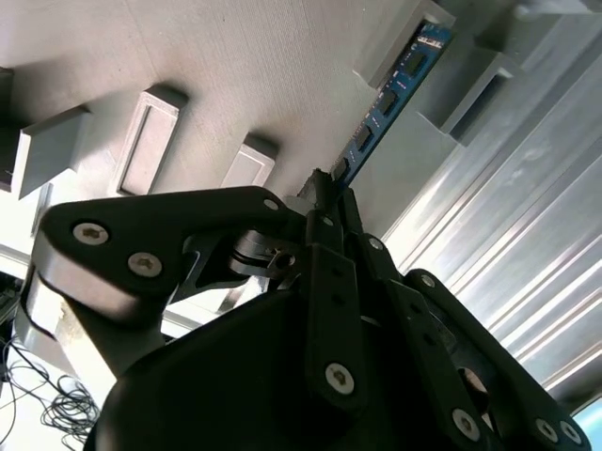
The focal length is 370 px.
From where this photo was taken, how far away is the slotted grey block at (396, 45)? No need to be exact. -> 137 mm
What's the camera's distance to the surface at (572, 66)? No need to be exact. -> 164 mm
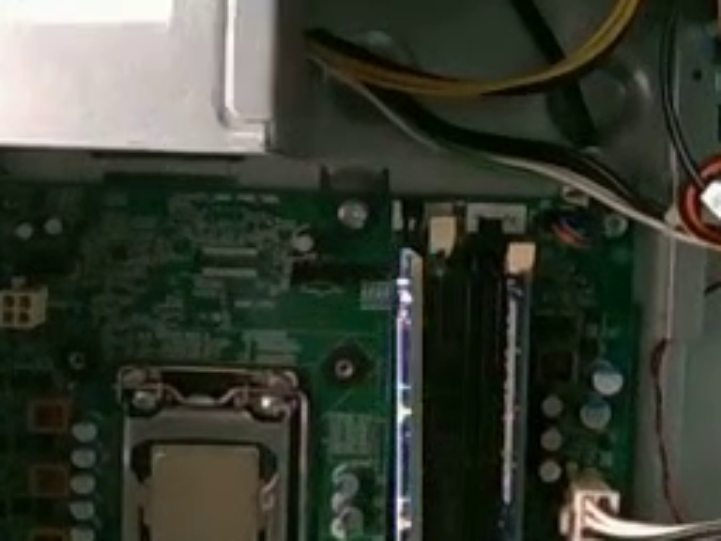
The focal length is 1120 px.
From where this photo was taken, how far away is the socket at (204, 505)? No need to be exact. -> 312 mm
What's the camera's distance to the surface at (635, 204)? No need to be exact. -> 302 mm
